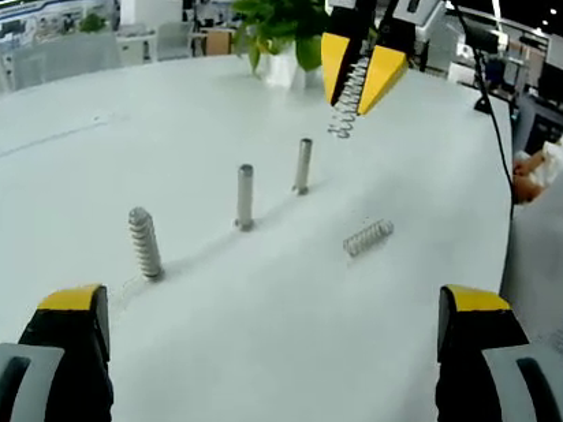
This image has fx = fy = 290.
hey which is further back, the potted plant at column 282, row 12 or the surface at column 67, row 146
the potted plant at column 282, row 12

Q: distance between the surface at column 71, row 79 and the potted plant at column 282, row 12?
720 mm

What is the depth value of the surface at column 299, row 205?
288 mm

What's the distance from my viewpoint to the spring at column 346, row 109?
186 mm

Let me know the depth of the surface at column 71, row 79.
697 mm

